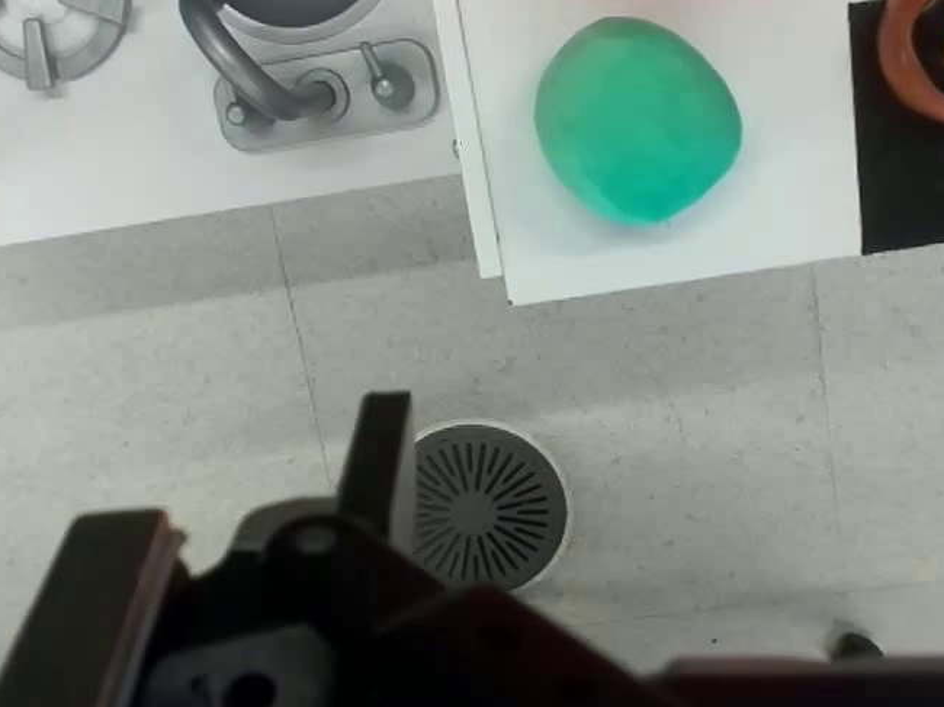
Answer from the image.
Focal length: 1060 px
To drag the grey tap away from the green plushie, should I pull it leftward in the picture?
yes
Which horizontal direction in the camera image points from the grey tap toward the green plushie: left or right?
right
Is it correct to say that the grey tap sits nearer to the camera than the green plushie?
no
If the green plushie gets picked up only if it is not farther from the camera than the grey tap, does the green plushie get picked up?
yes
